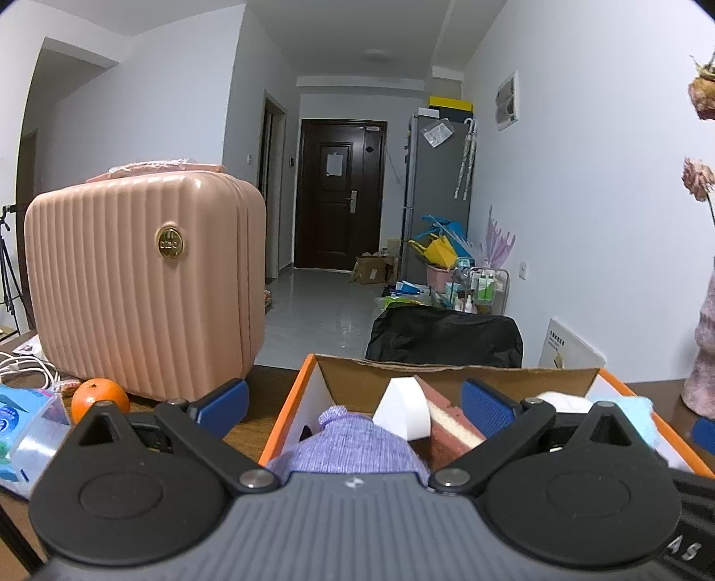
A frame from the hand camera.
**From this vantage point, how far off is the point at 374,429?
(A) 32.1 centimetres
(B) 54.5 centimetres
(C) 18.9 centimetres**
(C)

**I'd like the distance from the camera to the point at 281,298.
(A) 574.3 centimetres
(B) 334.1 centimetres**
(B)

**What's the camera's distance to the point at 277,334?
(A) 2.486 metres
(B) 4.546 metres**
(A)

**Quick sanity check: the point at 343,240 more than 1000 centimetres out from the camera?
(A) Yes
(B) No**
(B)

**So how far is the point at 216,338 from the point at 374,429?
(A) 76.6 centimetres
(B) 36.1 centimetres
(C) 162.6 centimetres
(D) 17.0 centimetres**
(D)

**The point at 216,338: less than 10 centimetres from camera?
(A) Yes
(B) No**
(B)

